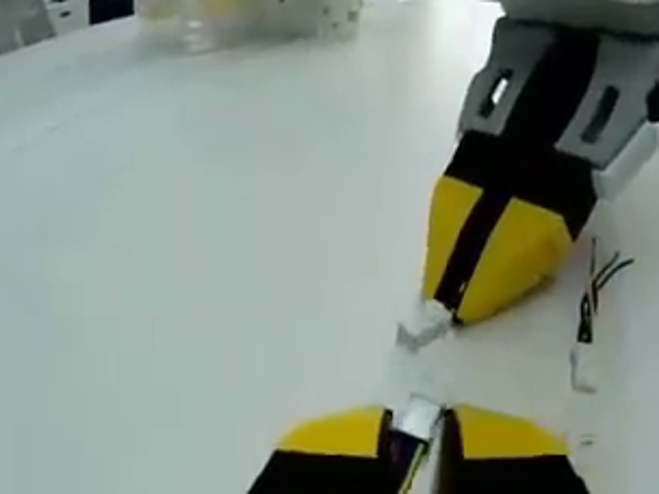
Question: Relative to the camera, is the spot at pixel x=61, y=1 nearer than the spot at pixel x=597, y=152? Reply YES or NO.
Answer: NO

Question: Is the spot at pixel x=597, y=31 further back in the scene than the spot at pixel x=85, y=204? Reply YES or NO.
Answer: NO

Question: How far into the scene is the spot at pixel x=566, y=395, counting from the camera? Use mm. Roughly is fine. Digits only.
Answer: 133

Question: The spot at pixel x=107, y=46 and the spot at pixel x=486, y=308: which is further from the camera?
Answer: spot at pixel x=107, y=46

